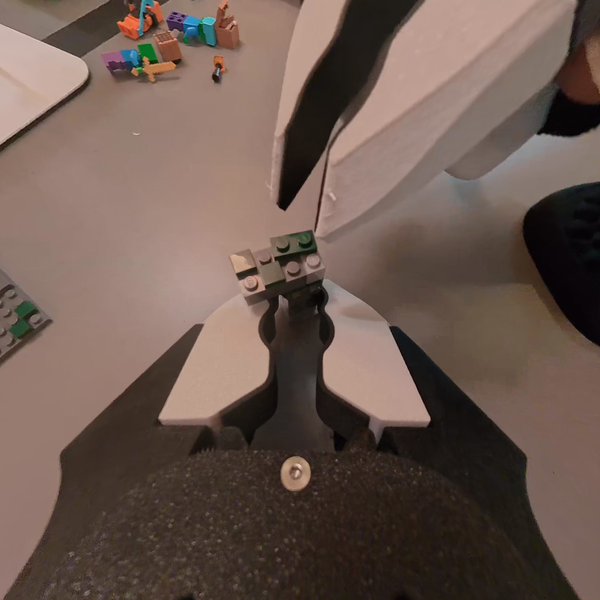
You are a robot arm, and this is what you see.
How far back from the lens is the spot at (557, 29)?
A) 39 millimeters
B) 83 millimeters
Answer:
A) 39 millimeters
Which is further into the scene, the spot at (378, 195) or the spot at (429, 201)?
A) the spot at (429, 201)
B) the spot at (378, 195)
Answer:
A) the spot at (429, 201)
nearer the camera? the spot at (75, 486) or the spot at (562, 363)
A) the spot at (562, 363)
B) the spot at (75, 486)
Answer:
B) the spot at (75, 486)
I'd like the distance from the camera to the spot at (122, 369).
A) 632 millimeters
B) 142 millimeters
C) 233 millimeters
D) 384 millimeters
Answer:
B) 142 millimeters
What is the distance between the camera and the spot at (286, 373)?
A) 145 millimeters
B) 208 millimeters
Answer:
A) 145 millimeters
What is the distance between the spot at (557, 29) and the spot at (429, 201), measured point to point?
A) 168 millimeters
B) 287 millimeters
C) 492 millimeters
Answer:
A) 168 millimeters
